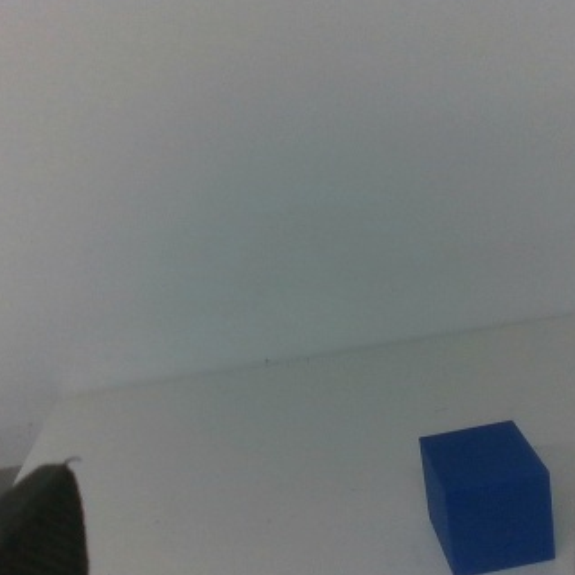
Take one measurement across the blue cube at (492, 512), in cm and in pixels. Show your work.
Real span ≈ 6.7 cm
Edge pixels: (476, 428), (503, 568)
Apparent span = √((503 - 476)² + (568 - 428)²) = 143 px
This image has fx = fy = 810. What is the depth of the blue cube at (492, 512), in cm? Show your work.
Distance = focal length × real span / apparent span = 810 × 6.7 / 143 = 38.0 cm
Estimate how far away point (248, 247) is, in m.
0.62
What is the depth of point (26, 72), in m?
0.57
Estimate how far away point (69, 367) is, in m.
0.65
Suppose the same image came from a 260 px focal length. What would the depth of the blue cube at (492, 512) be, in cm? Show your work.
Distance = focal length × real span / apparent span = 260 × 6.7 / 143 = 12.2 cm
